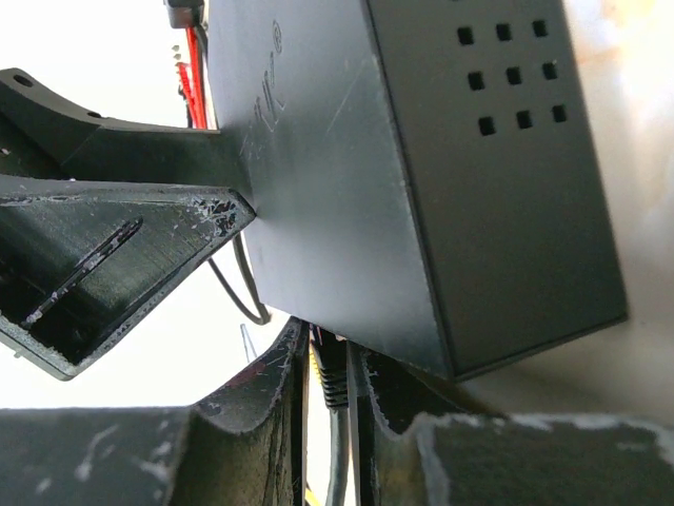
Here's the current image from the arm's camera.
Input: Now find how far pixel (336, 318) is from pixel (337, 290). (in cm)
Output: 0.7cm
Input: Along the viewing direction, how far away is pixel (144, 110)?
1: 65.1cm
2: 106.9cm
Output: 1
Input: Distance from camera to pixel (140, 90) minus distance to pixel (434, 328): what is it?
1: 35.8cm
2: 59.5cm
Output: 2
